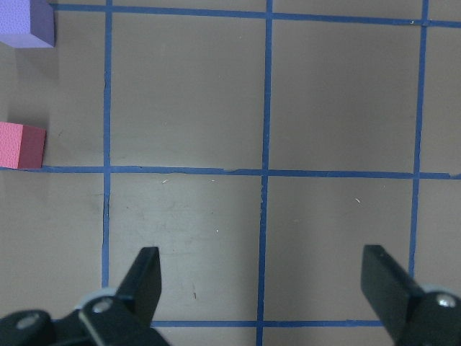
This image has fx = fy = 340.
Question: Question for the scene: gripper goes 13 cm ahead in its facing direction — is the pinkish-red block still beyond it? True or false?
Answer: true

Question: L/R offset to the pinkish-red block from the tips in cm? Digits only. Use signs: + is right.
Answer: -30.4

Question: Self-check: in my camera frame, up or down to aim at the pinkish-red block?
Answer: up

